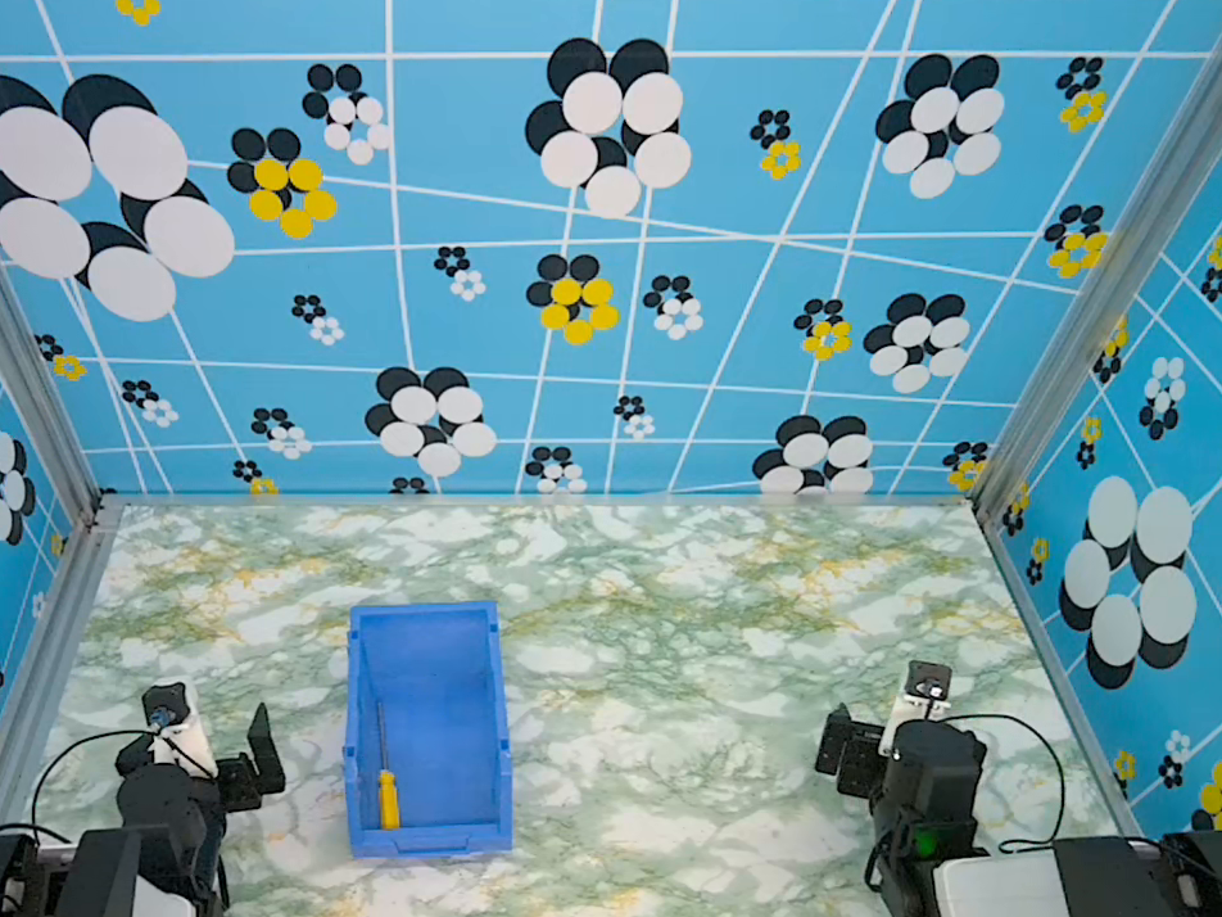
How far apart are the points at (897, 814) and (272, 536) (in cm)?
78.0
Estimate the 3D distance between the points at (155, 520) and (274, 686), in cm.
31.7
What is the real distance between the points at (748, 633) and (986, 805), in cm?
29.5
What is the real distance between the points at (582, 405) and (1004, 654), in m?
0.564
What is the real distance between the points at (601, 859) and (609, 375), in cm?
55.9
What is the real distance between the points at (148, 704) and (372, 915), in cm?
29.4
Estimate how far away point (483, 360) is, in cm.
111.5
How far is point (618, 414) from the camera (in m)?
1.173
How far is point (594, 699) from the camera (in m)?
1.039
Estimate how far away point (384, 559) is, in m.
1.172
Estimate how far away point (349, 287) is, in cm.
104.3
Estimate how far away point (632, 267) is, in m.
1.024
